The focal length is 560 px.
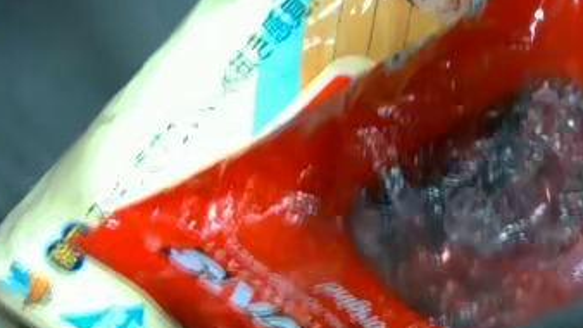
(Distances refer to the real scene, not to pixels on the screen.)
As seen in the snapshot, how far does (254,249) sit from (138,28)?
3.28 inches

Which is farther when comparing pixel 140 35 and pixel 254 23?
pixel 140 35

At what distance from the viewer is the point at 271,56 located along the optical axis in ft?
0.516

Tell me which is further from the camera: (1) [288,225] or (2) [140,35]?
(2) [140,35]

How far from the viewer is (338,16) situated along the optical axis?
0.153 meters

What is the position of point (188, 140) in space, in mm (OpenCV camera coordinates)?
(-27, -6, 163)

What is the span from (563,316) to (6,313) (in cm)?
20.4

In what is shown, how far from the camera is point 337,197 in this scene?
0.149 metres

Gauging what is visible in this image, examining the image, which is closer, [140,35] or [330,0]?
[330,0]

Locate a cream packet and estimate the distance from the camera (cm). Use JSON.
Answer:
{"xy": [228, 75], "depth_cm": 16.0}

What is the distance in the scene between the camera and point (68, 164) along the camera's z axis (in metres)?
0.178

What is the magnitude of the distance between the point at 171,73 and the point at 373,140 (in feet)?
0.194

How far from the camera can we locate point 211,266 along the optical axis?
0.163 metres

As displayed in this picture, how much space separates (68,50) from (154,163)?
0.058 metres

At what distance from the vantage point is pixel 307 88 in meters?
0.156

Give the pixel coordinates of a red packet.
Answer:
(426, 213)

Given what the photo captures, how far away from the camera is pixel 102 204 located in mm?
171

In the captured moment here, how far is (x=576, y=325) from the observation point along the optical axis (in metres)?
0.196

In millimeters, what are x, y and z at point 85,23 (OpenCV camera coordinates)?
(-63, -44, 192)
